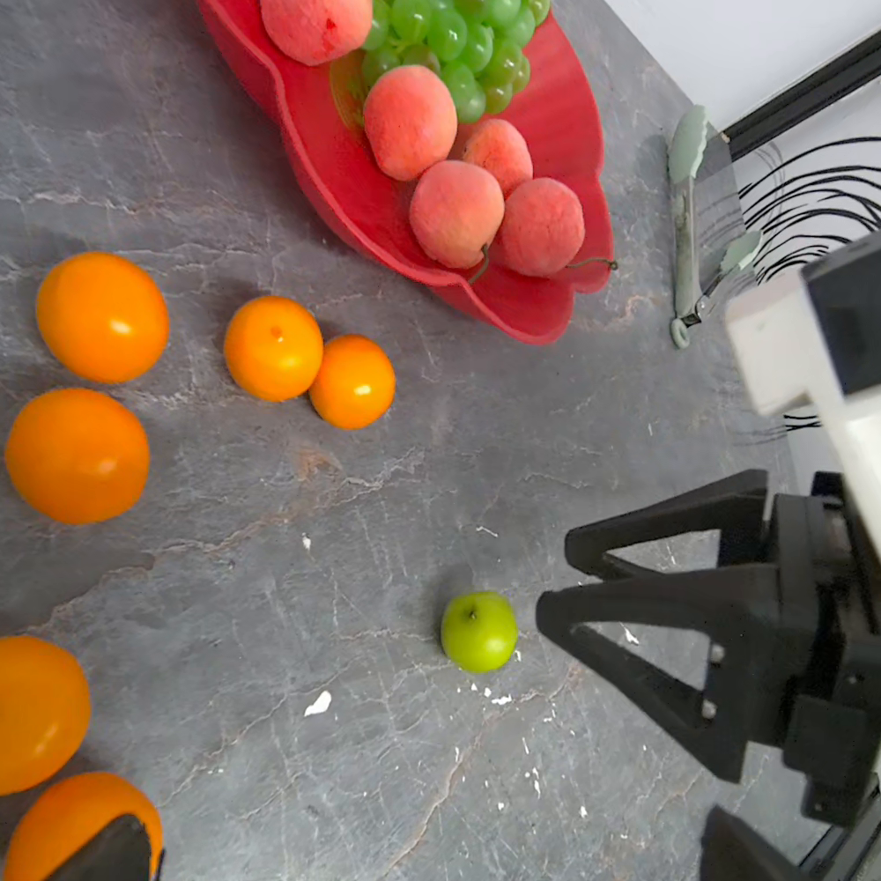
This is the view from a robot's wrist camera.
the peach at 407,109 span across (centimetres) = 3.9
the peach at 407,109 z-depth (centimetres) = 24.9
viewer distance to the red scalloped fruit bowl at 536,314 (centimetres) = 27.5
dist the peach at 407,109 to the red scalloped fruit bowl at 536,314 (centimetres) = 9.8
